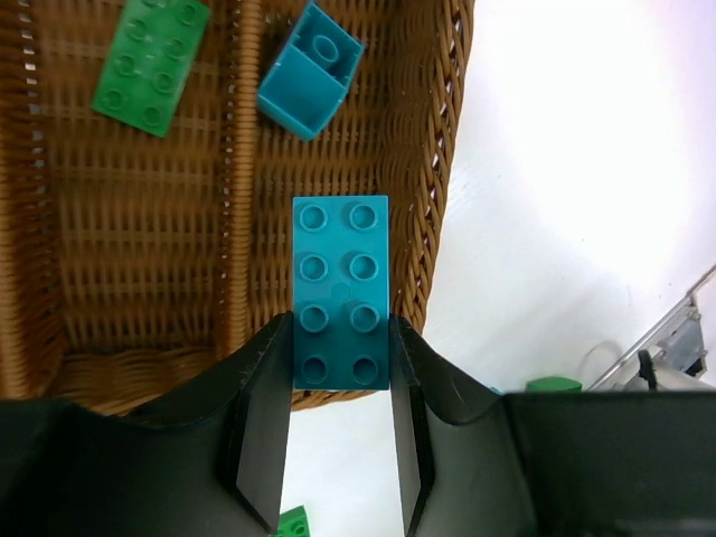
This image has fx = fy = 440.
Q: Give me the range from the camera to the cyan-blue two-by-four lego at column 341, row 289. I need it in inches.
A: Estimated at 5.6 inches.
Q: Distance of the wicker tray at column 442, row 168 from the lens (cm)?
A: It's 22.4 centimeters away.
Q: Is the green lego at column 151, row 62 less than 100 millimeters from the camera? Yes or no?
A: no
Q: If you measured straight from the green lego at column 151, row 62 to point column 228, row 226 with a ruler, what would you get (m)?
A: The distance is about 0.081 meters.
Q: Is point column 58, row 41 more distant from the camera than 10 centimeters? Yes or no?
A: yes
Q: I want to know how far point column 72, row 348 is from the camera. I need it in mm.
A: Its depth is about 226 millimeters.
